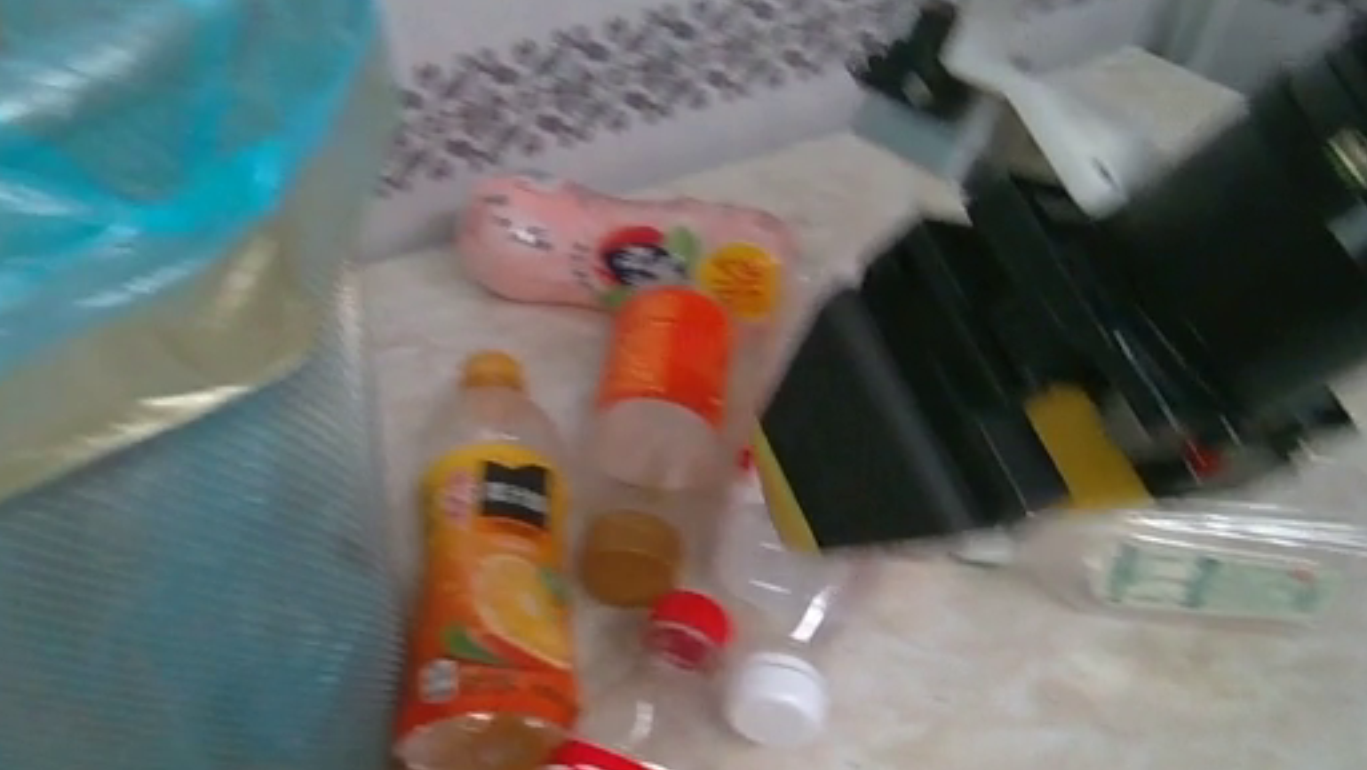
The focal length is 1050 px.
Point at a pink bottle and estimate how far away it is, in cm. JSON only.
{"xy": [542, 241], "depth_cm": 54.1}
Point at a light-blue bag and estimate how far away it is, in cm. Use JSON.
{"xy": [51, 91], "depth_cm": 14.3}
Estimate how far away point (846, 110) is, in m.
0.727
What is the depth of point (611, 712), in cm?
39.4
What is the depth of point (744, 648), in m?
0.369
